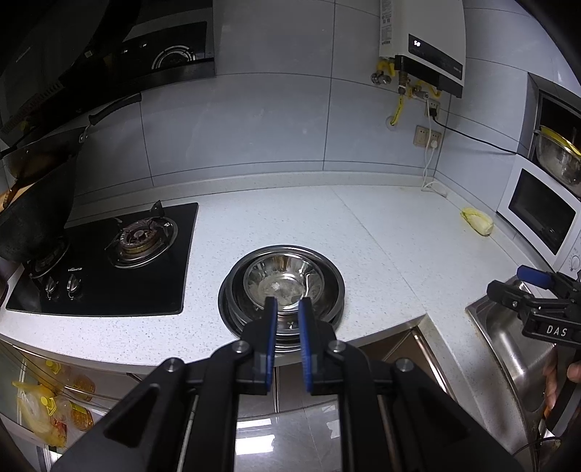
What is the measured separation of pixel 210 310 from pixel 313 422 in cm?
83.2

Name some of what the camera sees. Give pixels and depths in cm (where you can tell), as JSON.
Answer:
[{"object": "white microwave", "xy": [541, 214]}, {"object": "steel bowl", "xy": [279, 281], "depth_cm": 38.1}, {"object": "speckled white counter", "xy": [363, 236], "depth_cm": 52.0}, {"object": "steel sink", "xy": [508, 326]}, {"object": "black gas hob", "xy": [108, 261], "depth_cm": 40.1}, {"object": "dark pot", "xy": [32, 217]}]

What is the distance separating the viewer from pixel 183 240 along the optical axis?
0.475m

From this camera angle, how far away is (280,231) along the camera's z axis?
0.523m

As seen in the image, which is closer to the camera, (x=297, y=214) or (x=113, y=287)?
(x=113, y=287)

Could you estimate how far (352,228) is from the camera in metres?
0.547

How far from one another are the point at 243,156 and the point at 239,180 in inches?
3.10

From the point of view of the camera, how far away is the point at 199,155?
23.63 inches

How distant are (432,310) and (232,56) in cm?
77.0

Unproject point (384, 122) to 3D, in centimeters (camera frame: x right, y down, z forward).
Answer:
(34.2, -43.0, 64.8)

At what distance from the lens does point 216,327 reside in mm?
318

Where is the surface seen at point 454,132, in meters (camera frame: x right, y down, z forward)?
(0.699, -0.470, 0.647)

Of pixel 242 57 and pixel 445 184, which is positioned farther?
pixel 445 184

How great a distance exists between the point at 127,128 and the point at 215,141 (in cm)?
29.3

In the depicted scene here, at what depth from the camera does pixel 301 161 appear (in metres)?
0.689

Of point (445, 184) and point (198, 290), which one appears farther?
point (445, 184)

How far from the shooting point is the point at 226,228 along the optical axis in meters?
0.525

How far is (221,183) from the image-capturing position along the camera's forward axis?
0.662 m
